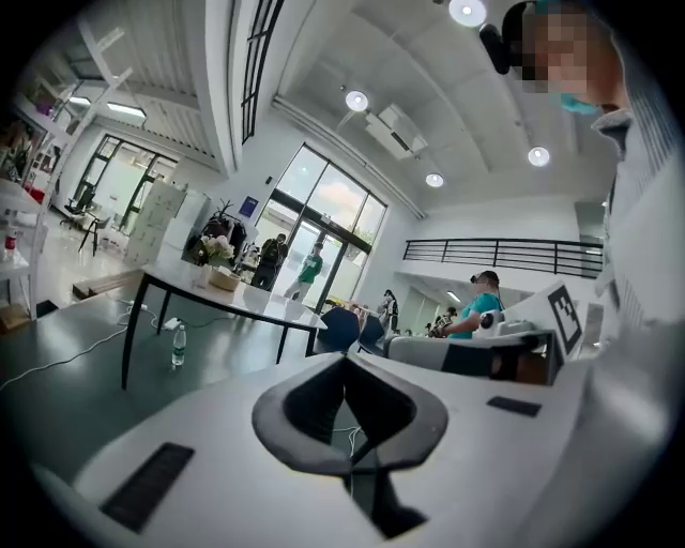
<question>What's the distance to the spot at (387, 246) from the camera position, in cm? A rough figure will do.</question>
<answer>Maybe 552 cm.</answer>
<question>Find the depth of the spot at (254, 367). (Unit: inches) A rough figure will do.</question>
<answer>54 in, roughly.</answer>
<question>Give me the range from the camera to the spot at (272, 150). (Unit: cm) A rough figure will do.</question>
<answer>Around 345 cm.</answer>
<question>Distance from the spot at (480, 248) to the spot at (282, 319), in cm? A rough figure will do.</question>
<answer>531 cm or so.</answer>
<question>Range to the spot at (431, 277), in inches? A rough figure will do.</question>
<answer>About 188 in from the camera.</answer>
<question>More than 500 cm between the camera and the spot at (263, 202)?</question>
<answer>no</answer>
